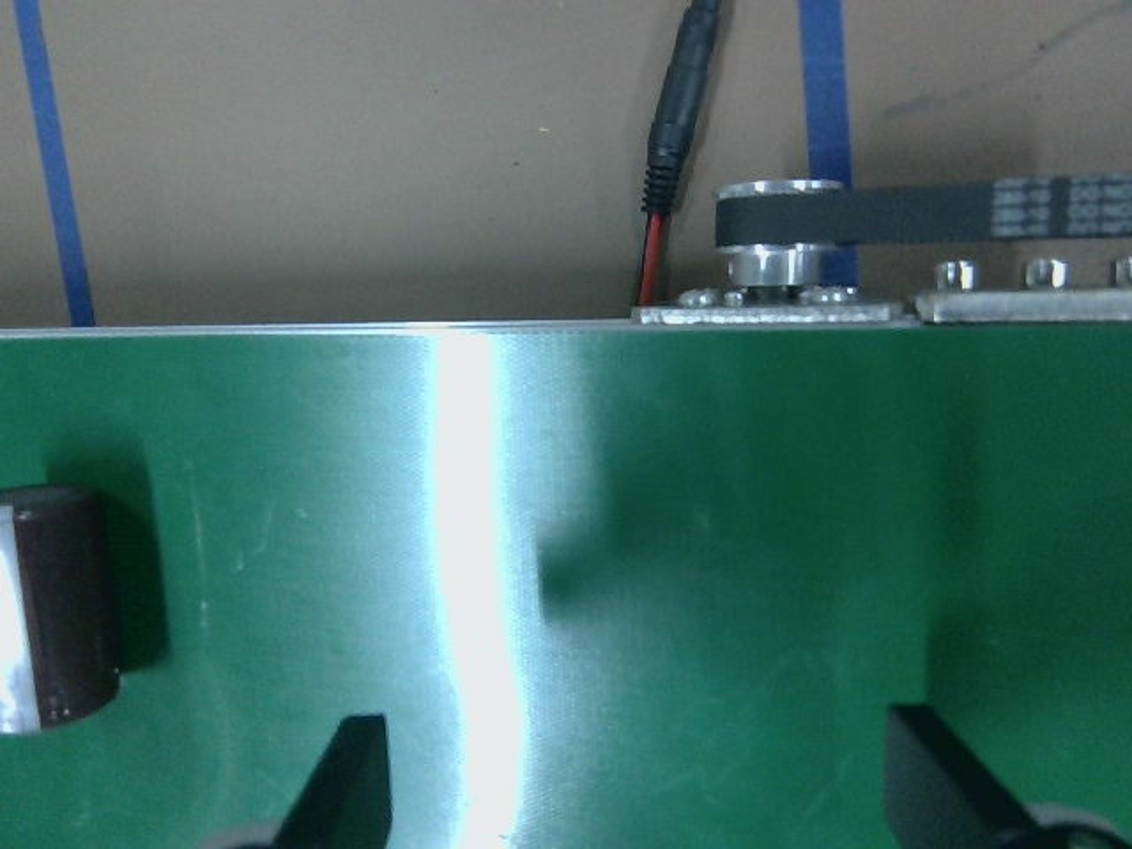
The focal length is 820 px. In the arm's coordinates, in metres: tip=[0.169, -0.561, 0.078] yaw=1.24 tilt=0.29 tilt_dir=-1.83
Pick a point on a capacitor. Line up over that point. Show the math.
Capacitor: at (61, 644)
Spot straight below the gripper: (644, 700)
Offset right in the picture ≈ -0.136 m
Offset up in the picture ≈ 0.006 m
Picture right, in the arm's axes = (cos(yaw), sin(yaw)) = (cos(1.24), sin(1.24)) = (0.325, 0.946)
Picture up, in the arm's axes = (-sin(yaw), cos(yaw)) = (-0.946, 0.325)
Move = offset right × picture right + offset up × picture up = -0.136 × (0.325, 0.946) + 0.006 × (-0.946, 0.325) = (-0.050, -0.127) m
Target = tip + move = (0.169, -0.561) + (-0.050, -0.127) = (0.119, -0.688) m
Length of the move = √((-0.050)² + (-0.127)²) = 0.136 m
Lined up to begin with (within 0.02 m)? 0.136 ≥ 0.02, so no
